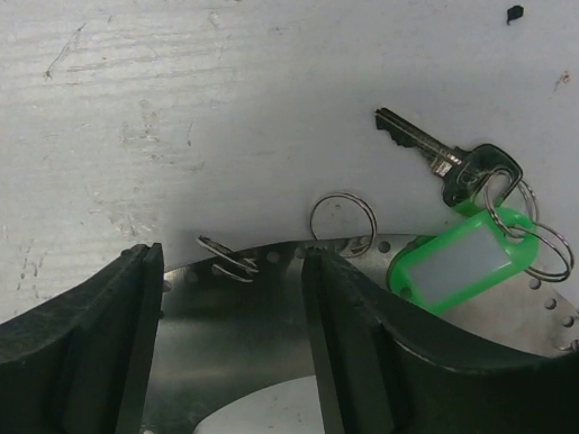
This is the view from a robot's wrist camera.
the green tag at column 442, row 273 side-to-side offset from the jaws: 6.9 centimeters right
forward TCP travel left to the tiny metal key at column 461, row 166: 2.8 centimeters
fingertip-to-tiny metal key at column 461, row 166 lateral offset: 7.6 centimeters right
measured depth of the green tag at column 442, row 273: 16.0 centimeters
